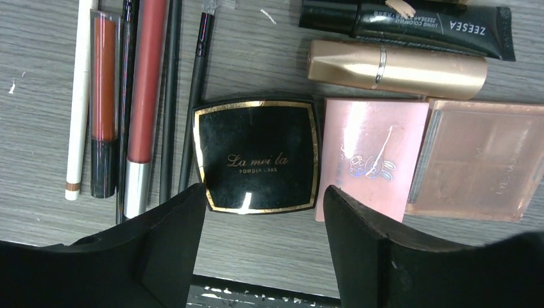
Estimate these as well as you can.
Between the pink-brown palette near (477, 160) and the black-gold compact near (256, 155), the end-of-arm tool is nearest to the black-gold compact.
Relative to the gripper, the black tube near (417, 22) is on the right.
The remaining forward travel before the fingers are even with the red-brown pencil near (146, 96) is 3.7 cm.
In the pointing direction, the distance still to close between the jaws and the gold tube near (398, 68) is 2.8 cm.
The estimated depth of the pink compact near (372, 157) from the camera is 14.9 cm.
